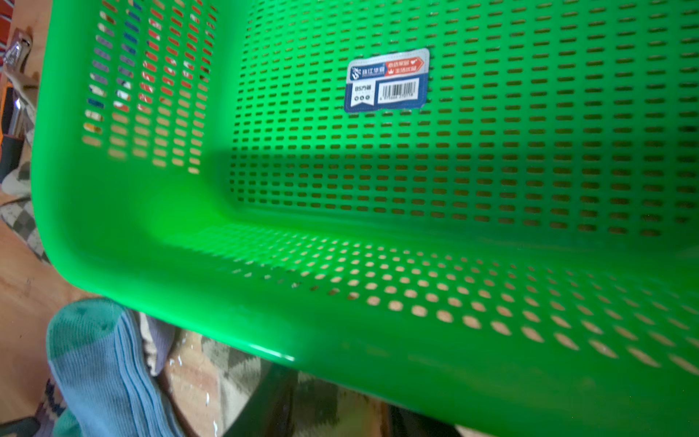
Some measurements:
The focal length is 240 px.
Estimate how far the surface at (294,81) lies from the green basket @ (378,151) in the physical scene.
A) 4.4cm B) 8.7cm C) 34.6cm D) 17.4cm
B

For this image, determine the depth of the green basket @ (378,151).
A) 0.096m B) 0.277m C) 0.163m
C

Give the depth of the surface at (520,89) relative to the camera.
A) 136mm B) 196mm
A

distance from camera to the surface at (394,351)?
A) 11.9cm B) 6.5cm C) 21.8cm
B

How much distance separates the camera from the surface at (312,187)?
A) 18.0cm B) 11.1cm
A

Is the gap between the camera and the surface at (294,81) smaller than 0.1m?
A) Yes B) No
B

